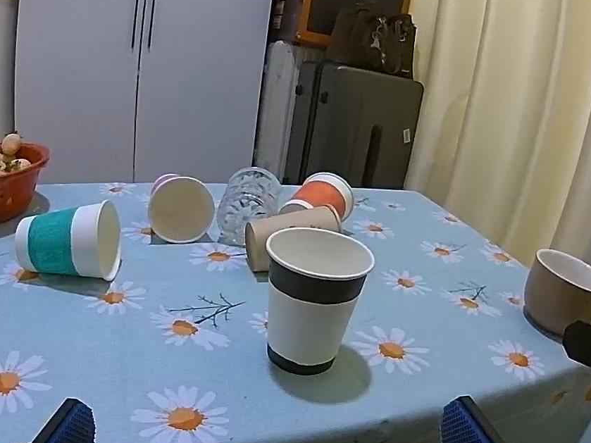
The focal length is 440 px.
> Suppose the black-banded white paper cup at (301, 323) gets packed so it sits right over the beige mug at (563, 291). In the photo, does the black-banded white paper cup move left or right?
right
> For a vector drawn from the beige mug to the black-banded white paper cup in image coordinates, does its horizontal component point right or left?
left
